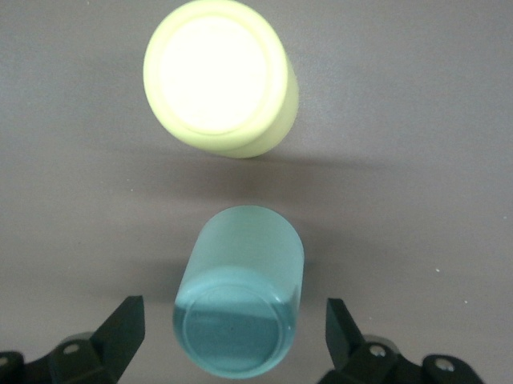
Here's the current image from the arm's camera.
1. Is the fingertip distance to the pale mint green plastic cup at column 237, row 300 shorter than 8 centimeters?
Yes
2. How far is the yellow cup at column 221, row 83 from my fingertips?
About 11.2 centimeters from the yellow cup at column 221, row 83.
